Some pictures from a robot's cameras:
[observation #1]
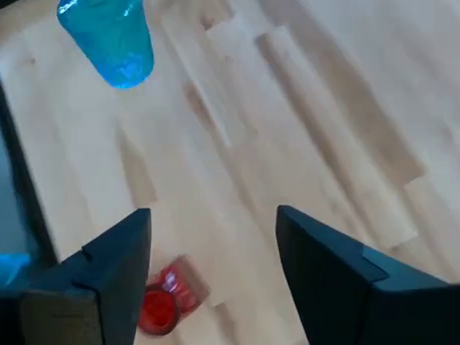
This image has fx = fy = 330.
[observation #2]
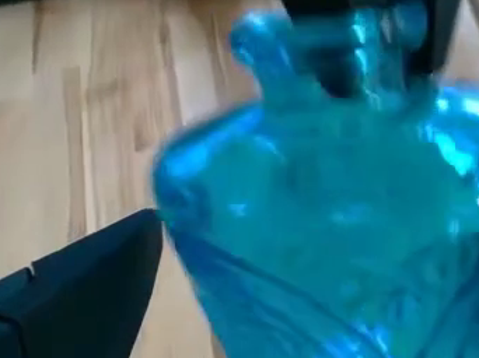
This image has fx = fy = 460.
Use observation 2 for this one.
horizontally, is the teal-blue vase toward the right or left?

right

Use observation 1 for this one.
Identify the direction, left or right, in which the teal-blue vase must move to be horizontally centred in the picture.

right

